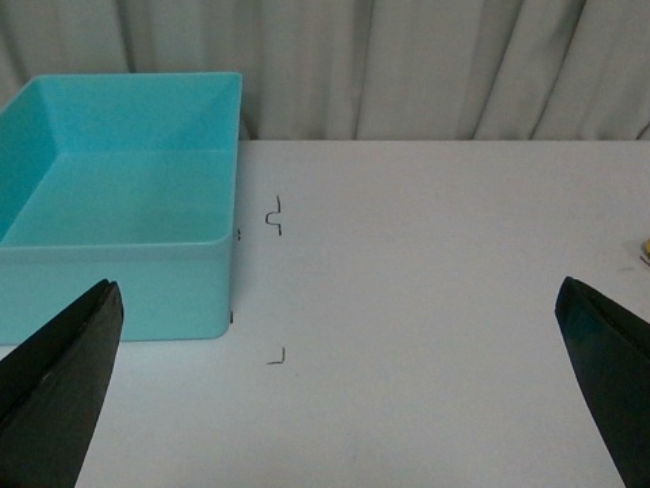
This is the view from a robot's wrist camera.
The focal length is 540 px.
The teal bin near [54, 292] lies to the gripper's left.
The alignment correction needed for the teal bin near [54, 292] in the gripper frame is 6.7 in left and 7.7 in down.
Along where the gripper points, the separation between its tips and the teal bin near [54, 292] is 8.3 in.
